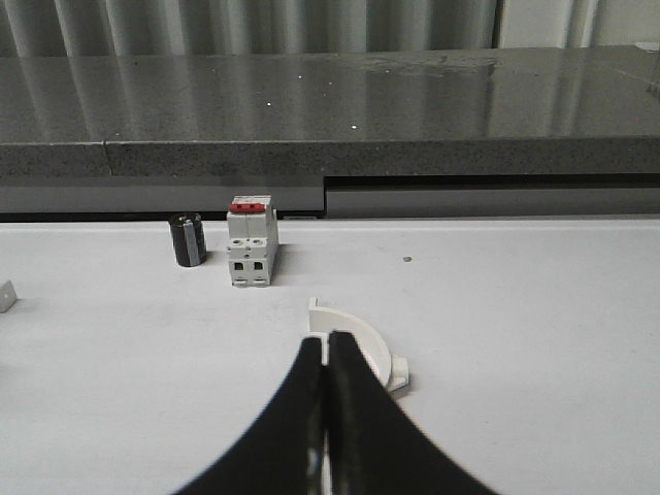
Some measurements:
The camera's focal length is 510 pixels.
Q: how far are the fingertips from the black cylinder located at (187, 229) (meters)?
0.387
